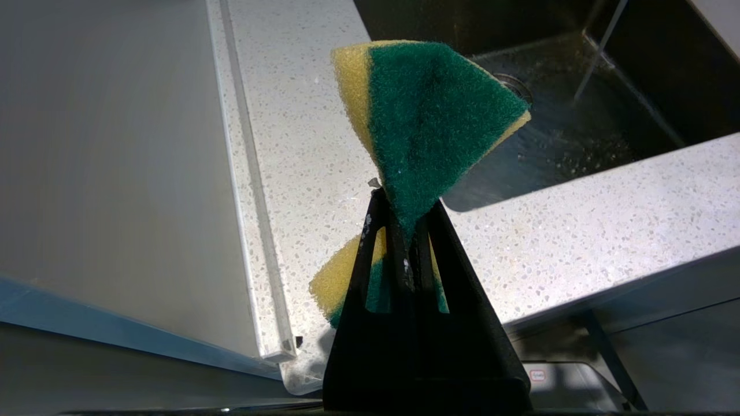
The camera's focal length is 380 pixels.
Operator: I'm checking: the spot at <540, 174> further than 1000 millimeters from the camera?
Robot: no
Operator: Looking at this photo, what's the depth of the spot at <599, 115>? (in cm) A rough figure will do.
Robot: Its depth is about 64 centimeters.
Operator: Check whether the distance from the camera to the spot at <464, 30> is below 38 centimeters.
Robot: no
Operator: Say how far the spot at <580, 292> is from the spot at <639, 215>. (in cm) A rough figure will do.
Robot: Somewhere around 10 centimeters.
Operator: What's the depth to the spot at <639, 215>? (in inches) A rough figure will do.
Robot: Approximately 13 inches.
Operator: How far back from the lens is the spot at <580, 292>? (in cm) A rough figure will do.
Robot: 30 centimeters, roughly.
